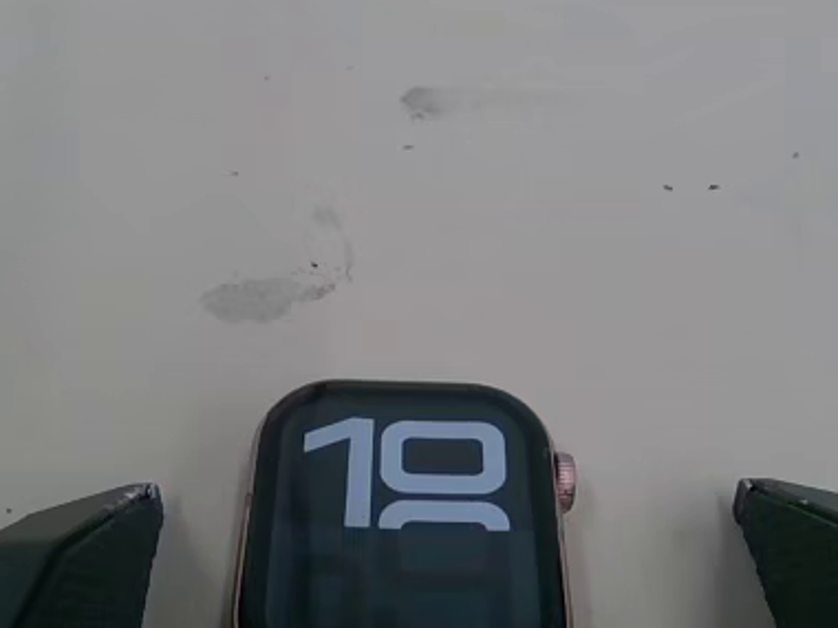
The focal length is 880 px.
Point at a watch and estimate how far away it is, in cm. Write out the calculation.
Pixel: (402, 578)
Edge pixels: (238, 548), (562, 557)
Span in pixels = sqrt((562 - 238)^2 + (557 - 548)^2) = 324 px
True span ≈ 3.5 cm
Depth = focal length * true span / span in pixels = 880 * 3.5 / 324 = 9.5 cm
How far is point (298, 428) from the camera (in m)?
0.101
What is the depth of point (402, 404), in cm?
10.3
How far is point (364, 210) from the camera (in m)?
0.132
